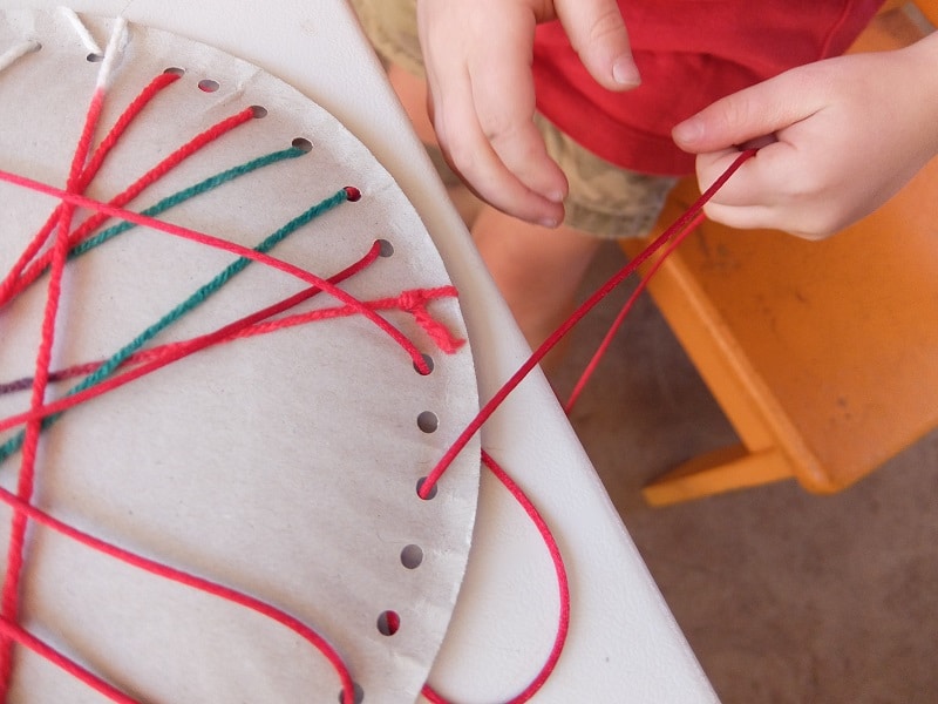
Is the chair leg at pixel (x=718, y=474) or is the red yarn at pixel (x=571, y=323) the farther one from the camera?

The chair leg.

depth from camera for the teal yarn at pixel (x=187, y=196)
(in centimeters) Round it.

34 cm.

